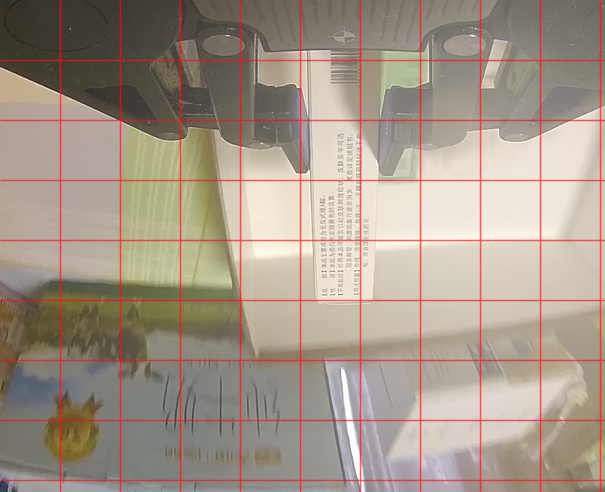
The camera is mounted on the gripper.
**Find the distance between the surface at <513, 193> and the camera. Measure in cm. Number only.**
35

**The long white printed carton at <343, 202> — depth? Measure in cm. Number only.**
14

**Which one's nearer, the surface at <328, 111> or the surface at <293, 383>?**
surface at <328, 111>

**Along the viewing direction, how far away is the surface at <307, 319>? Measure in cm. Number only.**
31

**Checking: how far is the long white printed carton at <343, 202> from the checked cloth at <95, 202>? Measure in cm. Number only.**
26

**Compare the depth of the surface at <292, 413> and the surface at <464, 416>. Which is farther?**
surface at <464, 416>

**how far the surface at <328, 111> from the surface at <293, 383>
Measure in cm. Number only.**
24

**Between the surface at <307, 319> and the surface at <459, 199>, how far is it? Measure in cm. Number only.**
17

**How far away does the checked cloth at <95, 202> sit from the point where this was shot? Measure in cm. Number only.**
32

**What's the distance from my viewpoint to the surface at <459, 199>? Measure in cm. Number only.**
35

